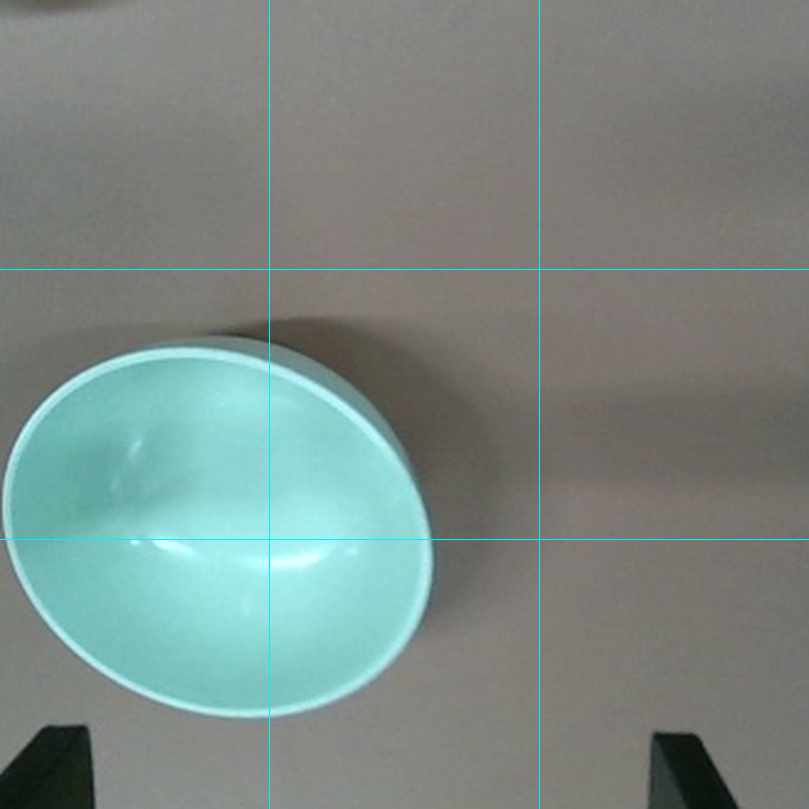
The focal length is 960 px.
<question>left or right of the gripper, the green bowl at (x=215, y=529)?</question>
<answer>left</answer>
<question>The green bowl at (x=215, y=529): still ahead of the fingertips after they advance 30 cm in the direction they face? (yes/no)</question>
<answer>no</answer>
